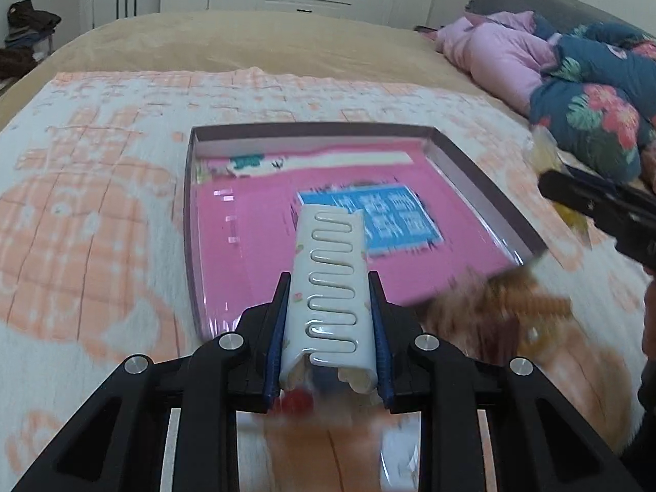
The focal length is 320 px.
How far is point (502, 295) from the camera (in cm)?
20.8
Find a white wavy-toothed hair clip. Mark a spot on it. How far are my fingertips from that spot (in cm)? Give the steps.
Where the fingertips would meet: at (326, 289), depth ≈ 13.1 cm
White wavy-toothed hair clip: at (329, 323), depth ≈ 8.7 cm
Forward = object depth − fingertip depth = 8.7 − 13.1 = -4.4 cm
Right of the fingertips ≈ 0.1 cm
Down from the fingertips ≈ -0.1 cm
Straight-line distance = √(forward² + right² + down²) = √((-4.4)² + 0.1² + (-0.1)²) = 4.4 cm
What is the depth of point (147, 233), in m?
0.227
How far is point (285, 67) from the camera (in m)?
0.603
